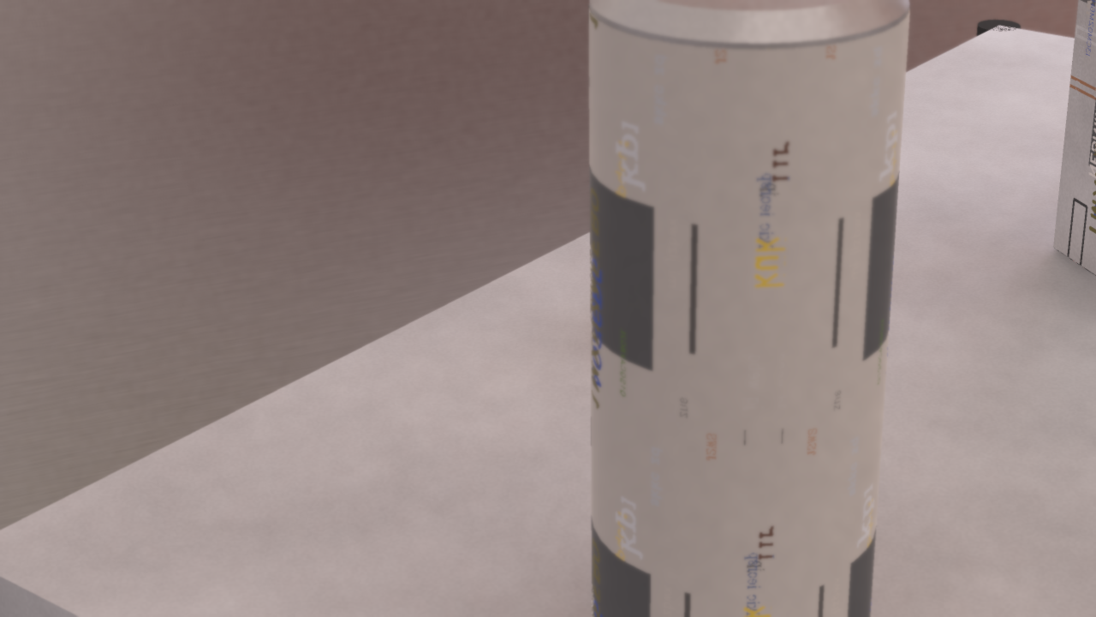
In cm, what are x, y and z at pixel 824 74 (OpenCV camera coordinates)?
(4.3, -3.6, 29.9)

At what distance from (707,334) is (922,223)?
0.275m

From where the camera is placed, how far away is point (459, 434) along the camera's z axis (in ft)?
1.498

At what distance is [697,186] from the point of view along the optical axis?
0.306 meters

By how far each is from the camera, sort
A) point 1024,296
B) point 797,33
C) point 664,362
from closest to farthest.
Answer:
point 797,33, point 664,362, point 1024,296

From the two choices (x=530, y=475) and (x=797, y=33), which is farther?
(x=530, y=475)

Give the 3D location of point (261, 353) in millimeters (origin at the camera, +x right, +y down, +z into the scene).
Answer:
(-261, 41, 1741)

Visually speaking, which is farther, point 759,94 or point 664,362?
point 664,362

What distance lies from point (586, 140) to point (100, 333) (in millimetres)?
704

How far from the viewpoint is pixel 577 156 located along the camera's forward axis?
2.214 meters

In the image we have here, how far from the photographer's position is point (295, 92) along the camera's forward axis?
2448 mm

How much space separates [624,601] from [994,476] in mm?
123

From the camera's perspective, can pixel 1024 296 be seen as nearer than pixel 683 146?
No

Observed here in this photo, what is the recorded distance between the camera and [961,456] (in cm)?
44.3

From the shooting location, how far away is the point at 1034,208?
0.585 meters

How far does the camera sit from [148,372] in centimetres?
170.8

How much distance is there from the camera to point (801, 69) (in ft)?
0.975

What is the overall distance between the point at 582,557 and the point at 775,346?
0.105 m

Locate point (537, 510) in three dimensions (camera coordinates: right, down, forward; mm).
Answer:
(-2, 45, 423)

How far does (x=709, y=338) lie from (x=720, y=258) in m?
0.015

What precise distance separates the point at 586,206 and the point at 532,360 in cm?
158.1

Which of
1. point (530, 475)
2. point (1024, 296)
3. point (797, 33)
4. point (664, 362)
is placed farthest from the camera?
point (1024, 296)

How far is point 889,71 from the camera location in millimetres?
308
